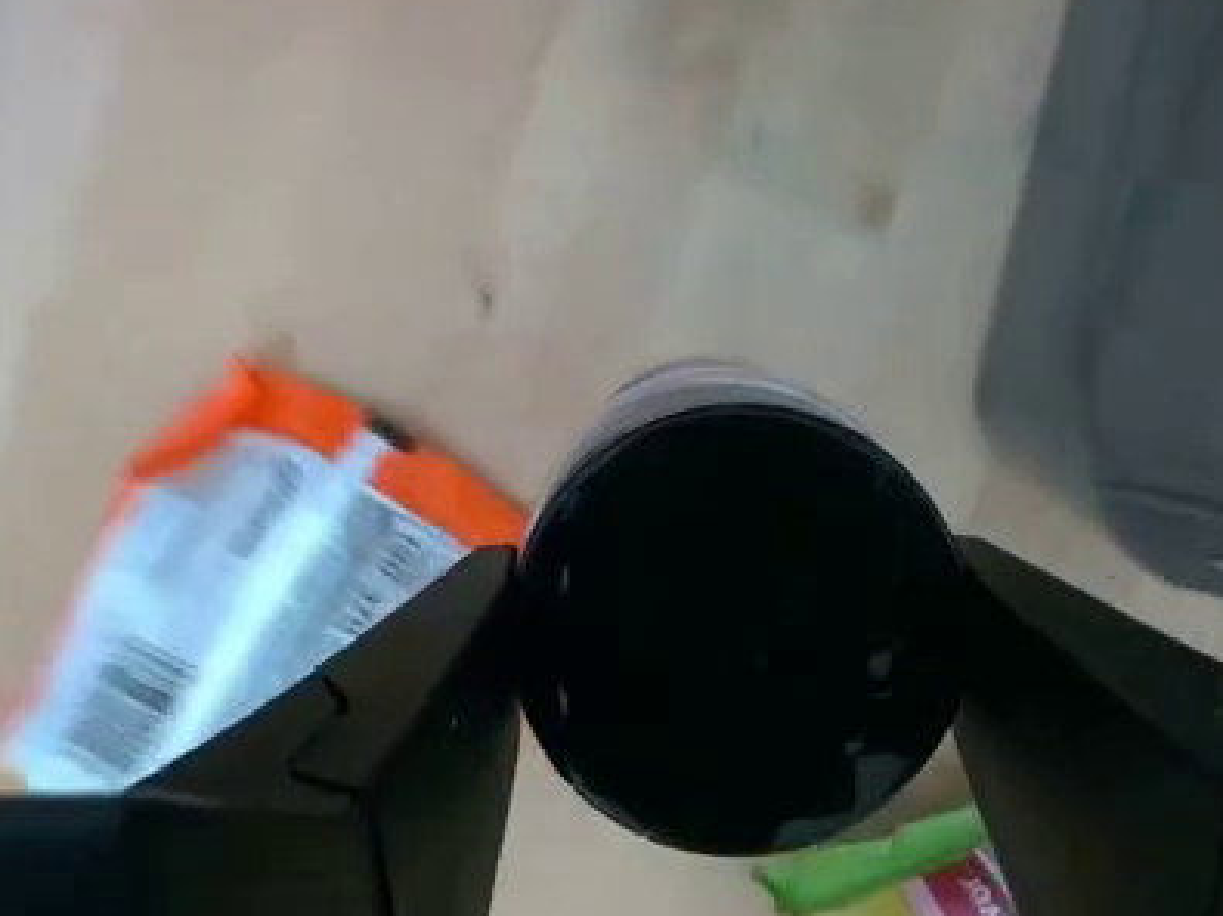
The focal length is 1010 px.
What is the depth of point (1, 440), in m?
0.257
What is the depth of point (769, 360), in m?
0.256
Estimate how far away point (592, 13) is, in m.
0.249
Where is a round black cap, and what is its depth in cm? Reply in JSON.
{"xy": [732, 604], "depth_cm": 9.3}
